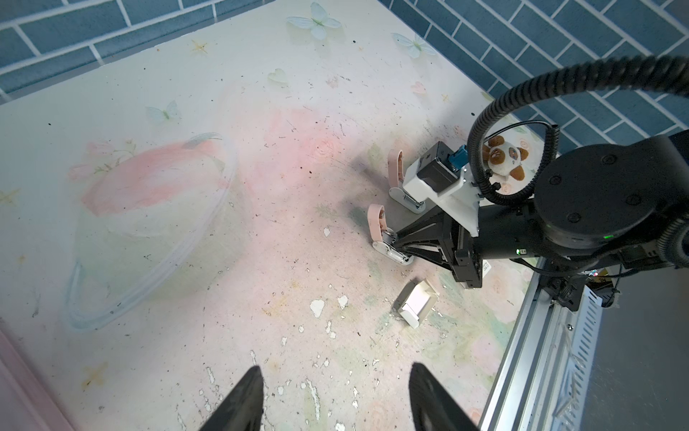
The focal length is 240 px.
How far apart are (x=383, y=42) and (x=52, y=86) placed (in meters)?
0.581

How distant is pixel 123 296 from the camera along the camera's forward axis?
0.266 meters

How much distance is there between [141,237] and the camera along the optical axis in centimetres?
29.1

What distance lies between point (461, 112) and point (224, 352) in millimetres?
602

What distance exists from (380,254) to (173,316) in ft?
0.879

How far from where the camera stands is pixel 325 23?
0.519m

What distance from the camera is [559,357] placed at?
37.2 cm

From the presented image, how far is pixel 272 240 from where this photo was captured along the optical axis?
1.073 feet

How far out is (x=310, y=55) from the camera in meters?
0.473

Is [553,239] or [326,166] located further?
[326,166]

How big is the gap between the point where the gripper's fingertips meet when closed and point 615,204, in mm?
188

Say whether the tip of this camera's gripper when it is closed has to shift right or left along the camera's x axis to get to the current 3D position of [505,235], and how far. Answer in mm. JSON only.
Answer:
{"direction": "right", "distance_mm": 166}

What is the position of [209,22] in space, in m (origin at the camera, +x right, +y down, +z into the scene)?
(-0.232, -0.366, 0.446)

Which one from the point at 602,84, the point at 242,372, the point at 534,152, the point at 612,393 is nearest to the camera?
the point at 602,84

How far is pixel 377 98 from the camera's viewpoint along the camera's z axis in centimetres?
47.6

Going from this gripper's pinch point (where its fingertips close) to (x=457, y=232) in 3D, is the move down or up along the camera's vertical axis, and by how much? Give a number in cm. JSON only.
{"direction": "up", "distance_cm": 5.3}

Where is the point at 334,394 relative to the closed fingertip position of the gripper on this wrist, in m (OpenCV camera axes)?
(0.000, 0.122, 0.188)

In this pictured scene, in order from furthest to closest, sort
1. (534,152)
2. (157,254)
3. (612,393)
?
(534,152), (612,393), (157,254)

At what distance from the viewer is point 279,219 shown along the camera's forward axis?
0.339 meters

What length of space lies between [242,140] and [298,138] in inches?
3.38

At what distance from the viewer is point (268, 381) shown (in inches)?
10.67

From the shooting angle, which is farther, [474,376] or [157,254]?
[474,376]

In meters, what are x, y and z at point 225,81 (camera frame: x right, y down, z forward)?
(-0.182, -0.238, 0.402)

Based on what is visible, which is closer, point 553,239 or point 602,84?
point 602,84

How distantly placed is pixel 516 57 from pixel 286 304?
71.7 centimetres

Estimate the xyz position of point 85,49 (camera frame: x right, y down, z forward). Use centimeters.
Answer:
(-37.1, -26.0, 36.1)

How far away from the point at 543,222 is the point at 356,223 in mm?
230
